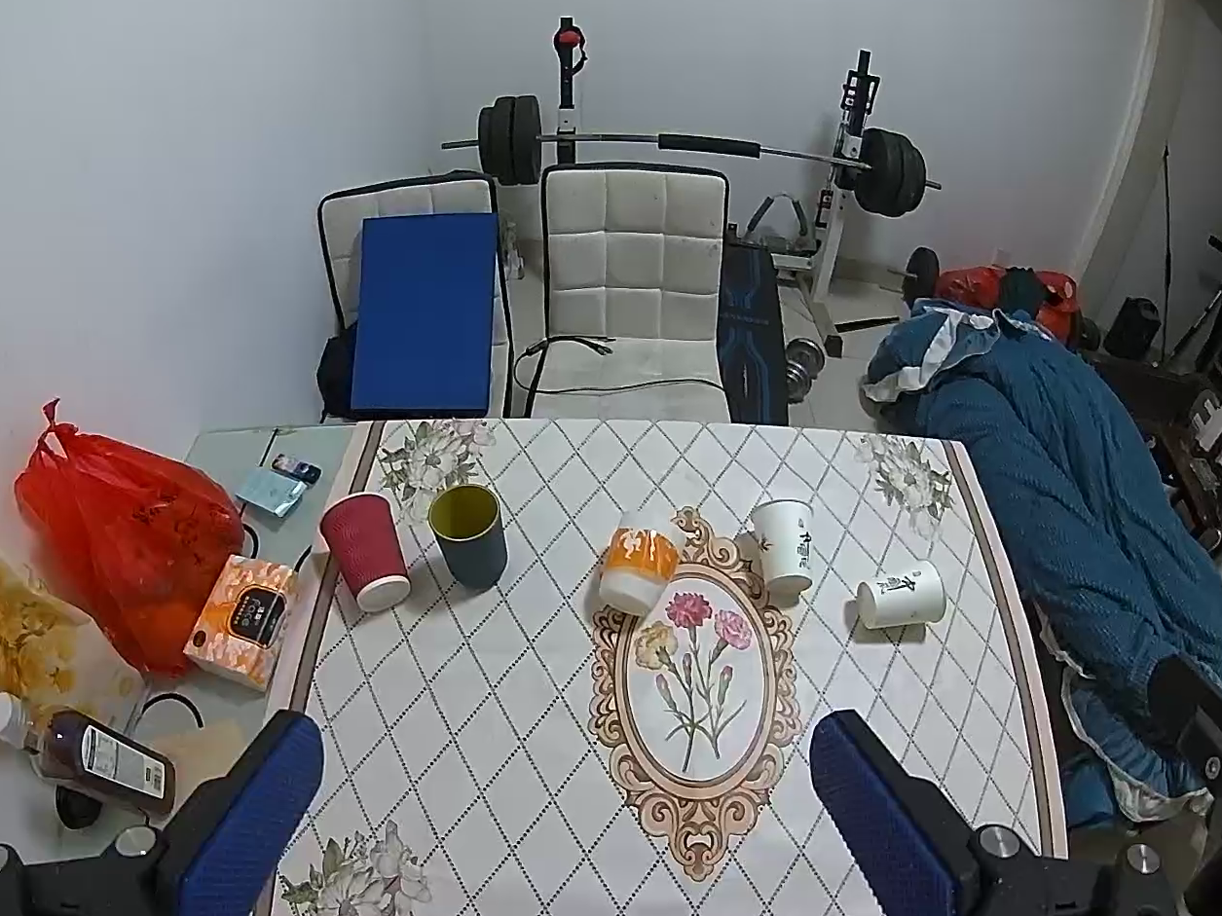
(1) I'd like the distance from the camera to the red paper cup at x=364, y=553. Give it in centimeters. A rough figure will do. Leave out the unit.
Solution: 61
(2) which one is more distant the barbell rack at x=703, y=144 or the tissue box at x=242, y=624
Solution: barbell rack
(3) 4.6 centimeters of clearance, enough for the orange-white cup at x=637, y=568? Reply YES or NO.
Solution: NO
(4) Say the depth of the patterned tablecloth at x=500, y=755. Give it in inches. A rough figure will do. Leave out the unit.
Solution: 22
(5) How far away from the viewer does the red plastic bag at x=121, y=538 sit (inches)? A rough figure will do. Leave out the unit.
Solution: 20
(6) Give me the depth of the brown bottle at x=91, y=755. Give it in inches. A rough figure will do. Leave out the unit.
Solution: 15
